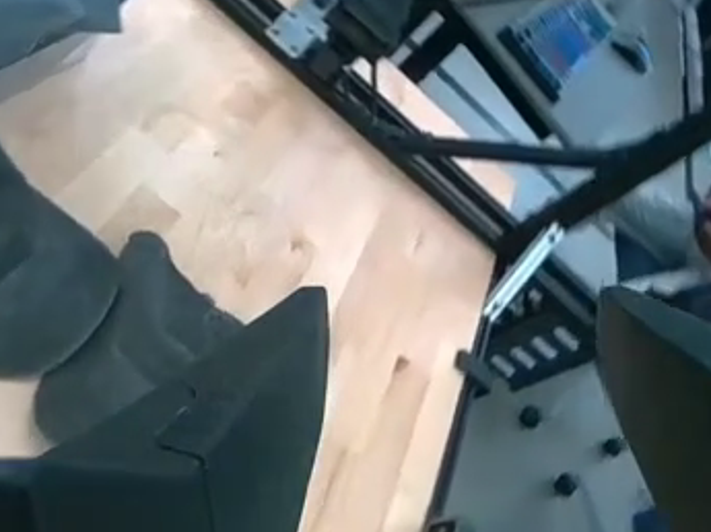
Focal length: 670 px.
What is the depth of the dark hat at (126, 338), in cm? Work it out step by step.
Physical size ~ 16.3 cm
Edges: (37, 424), (188, 280)
Size in the image = sqrt((188 - 37)**2 + (424 - 280)**2) = 209 px
Depth = focal length * physical size / size in the image = 670 * 16.3 / 209 = 52.3 cm
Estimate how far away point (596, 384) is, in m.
2.38
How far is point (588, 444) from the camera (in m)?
2.19
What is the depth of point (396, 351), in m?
0.76
